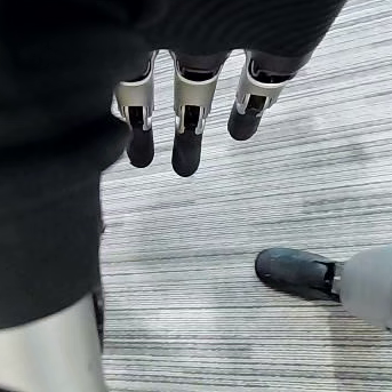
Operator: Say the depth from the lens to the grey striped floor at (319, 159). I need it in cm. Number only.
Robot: 59.4
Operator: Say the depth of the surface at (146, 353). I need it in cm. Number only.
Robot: 59.8
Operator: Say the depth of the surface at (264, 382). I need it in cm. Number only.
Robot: 54.4
